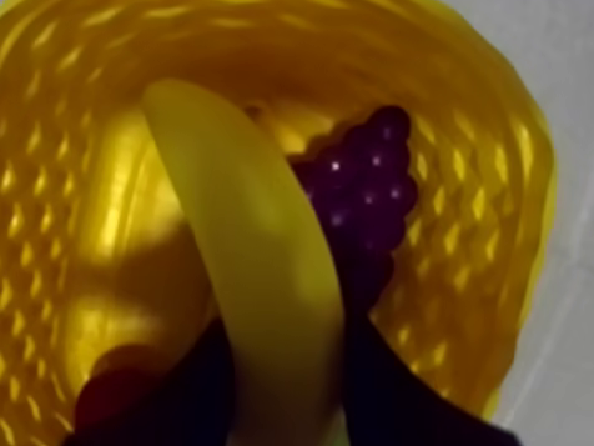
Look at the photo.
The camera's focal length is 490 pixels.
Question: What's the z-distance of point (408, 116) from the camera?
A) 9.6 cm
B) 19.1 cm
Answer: B

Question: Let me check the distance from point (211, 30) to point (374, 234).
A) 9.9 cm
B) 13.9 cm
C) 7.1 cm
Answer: A

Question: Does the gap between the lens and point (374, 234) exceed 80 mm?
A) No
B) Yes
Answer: B

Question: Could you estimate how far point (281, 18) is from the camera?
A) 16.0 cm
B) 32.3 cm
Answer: A

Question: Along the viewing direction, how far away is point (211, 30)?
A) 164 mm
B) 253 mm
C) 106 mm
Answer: A

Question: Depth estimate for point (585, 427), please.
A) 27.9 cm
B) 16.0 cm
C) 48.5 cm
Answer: A

